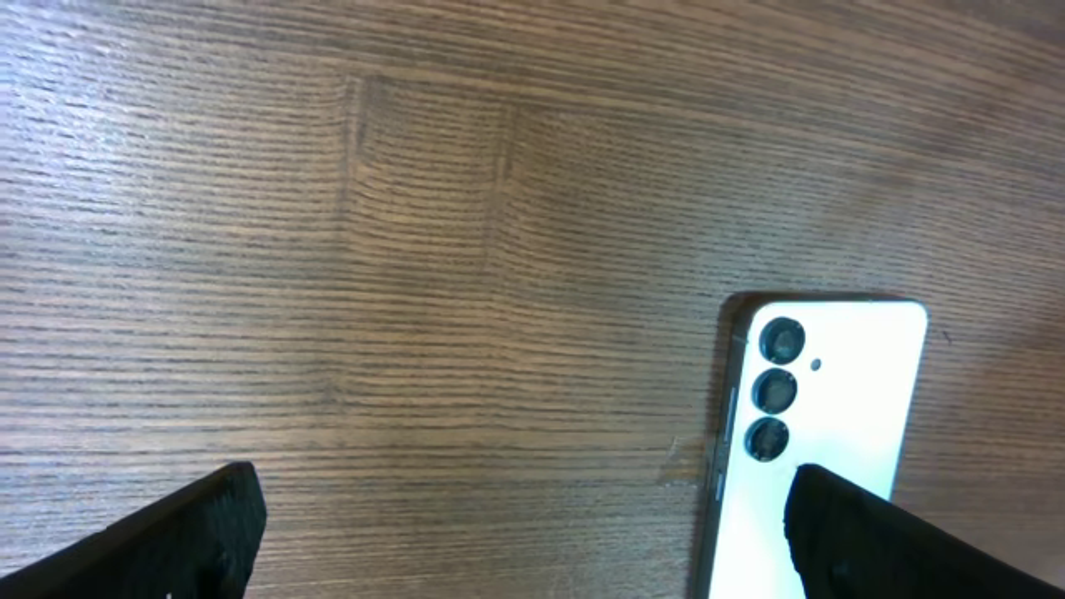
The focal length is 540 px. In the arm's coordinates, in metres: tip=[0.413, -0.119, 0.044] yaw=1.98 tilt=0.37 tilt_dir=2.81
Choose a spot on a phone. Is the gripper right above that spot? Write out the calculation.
Phone: at (822, 351)
Spot straight below the gripper: (478, 387)
Offset right in the picture ≈ 0.107 m
Offset up in the picture ≈ 0.006 m
Picture right, in the arm's axes = (cos(yaw), sin(yaw)) = (cos(1.98), sin(1.98)) = (-0.398, 0.917)
Picture up, in the arm's axes = (-sin(yaw), cos(yaw)) = (-0.917, -0.398)
Move = offset right * picture right + offset up * picture up = 0.107 * (-0.398, 0.917) + 0.006 * (-0.917, -0.398) = (-0.048, 0.096) m
Target = tip + move = (0.413, -0.119) + (-0.048, 0.096) = (0.365, -0.023) m
Length of the move = sqrt((-0.048)^2 + 0.096^2) = 0.107 m
Lined up (within 0.02 m)? 0.107 >= 0.02, so no
